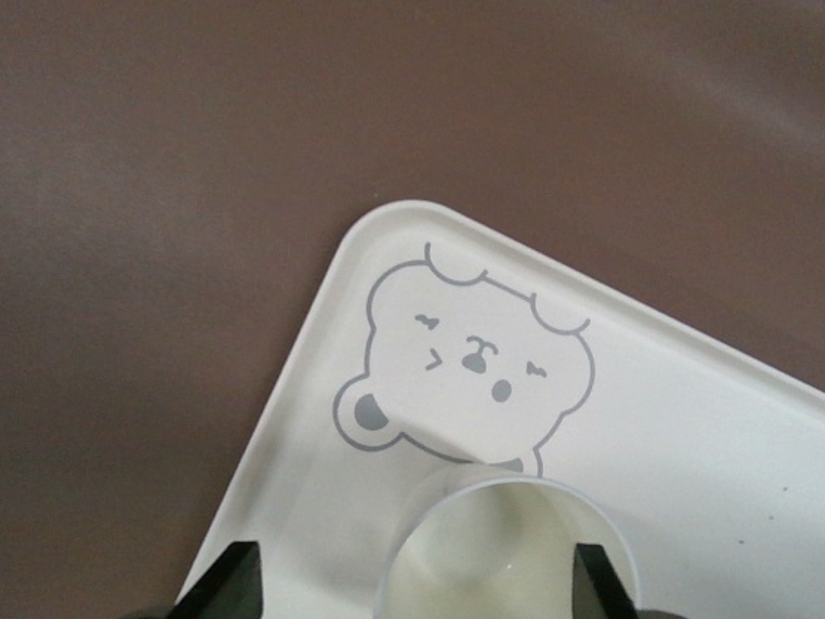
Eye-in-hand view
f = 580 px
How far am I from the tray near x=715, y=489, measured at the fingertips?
approx. 15.9 cm
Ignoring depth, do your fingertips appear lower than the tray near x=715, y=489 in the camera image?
yes
